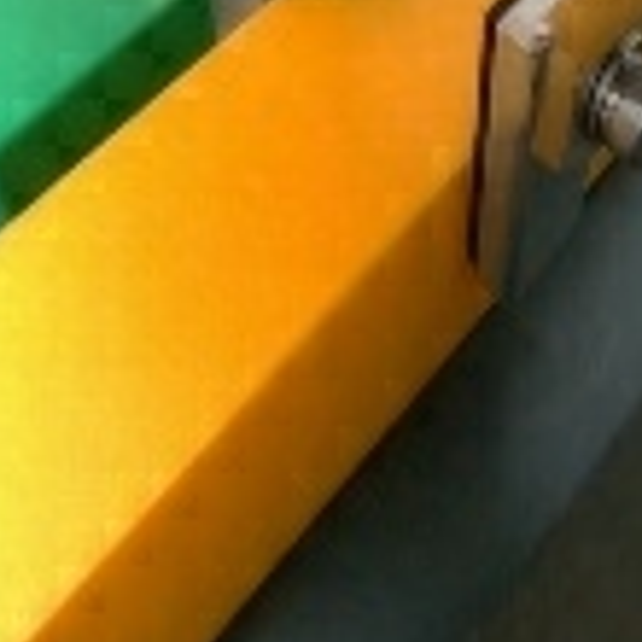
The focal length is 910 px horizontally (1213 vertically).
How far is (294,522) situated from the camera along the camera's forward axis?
133mm

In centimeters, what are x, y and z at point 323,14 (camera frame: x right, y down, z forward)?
(0.1, -3.4, 13.4)

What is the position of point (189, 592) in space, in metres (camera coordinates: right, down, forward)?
(-0.017, 0.026, 0.117)

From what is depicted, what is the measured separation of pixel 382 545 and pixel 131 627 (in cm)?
4.6

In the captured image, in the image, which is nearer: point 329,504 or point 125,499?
point 125,499

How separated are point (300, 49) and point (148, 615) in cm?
6.2

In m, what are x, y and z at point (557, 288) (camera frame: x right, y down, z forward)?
(0.043, -0.004, 0.163)

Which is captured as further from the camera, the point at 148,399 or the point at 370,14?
the point at 370,14

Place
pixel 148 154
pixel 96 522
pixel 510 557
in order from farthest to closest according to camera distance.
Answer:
pixel 510 557
pixel 148 154
pixel 96 522

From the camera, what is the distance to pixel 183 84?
12.7 centimetres

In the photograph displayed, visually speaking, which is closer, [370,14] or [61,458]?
[61,458]

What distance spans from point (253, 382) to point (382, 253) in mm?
21

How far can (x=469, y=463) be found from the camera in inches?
5.83

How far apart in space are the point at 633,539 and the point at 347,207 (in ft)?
0.17

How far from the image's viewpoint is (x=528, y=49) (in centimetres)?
10.4

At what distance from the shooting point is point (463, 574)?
140mm

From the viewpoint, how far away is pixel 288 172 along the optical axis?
120 millimetres

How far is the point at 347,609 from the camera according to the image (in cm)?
13.8

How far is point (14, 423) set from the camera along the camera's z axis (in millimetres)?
106

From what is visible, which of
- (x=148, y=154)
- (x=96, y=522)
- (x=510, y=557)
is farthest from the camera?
(x=510, y=557)

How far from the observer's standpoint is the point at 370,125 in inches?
4.89

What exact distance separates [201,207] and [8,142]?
0.130ft

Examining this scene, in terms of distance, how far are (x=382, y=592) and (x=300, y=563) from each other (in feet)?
0.04
